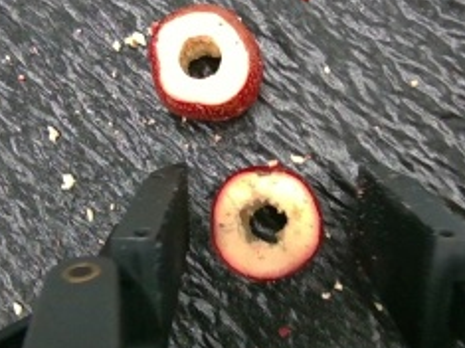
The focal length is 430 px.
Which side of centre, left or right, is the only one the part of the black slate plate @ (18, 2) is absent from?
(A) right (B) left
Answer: (A)
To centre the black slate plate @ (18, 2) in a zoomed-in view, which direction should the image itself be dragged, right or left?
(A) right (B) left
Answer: (A)
